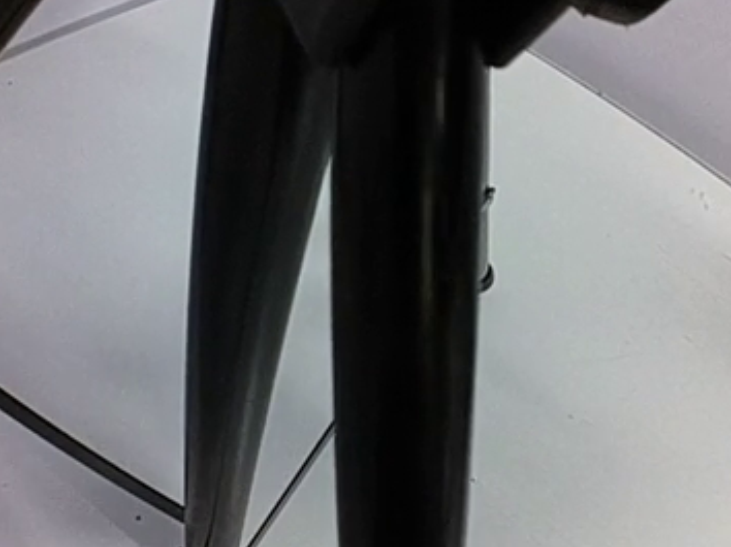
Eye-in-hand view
Input: Say which is nearer to the lens: point <589, 451> or point <544, 100>. Tell me briefly.
Output: The closer one is point <589, 451>.
Input: For my depth test, please say which of point <539, 539> and point <504, 341> is the farther object. Tell me briefly.
Output: Farther: point <504, 341>
Input: Tell me if point <221, 405> is beyond 6.7 centimetres from the camera. Answer yes or no.
Output: Yes
Input: From point <205, 428>, how far is point <504, 341>? A rough figure will do. Tell me briefly.
Output: 24 centimetres
Input: What's the depth to point <135, 327>? A rough figure will do. Tell me briefly.
Output: Estimated at 32 centimetres.
